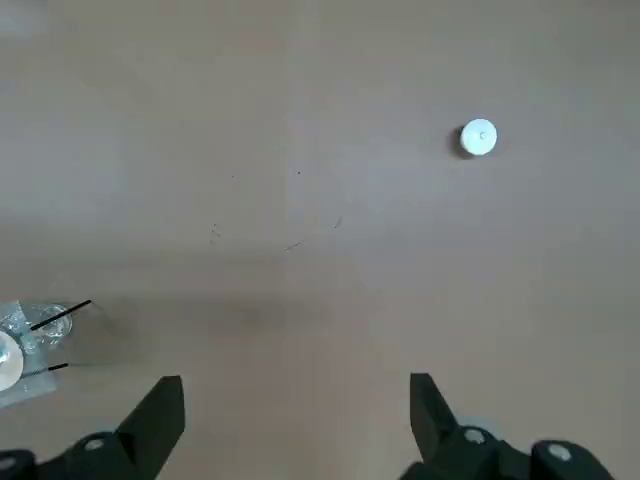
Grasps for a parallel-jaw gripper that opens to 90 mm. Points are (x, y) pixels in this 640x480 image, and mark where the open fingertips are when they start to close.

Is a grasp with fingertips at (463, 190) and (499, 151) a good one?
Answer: No

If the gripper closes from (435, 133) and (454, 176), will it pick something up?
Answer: No

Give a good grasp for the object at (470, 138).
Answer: [[464, 118], [483, 160]]

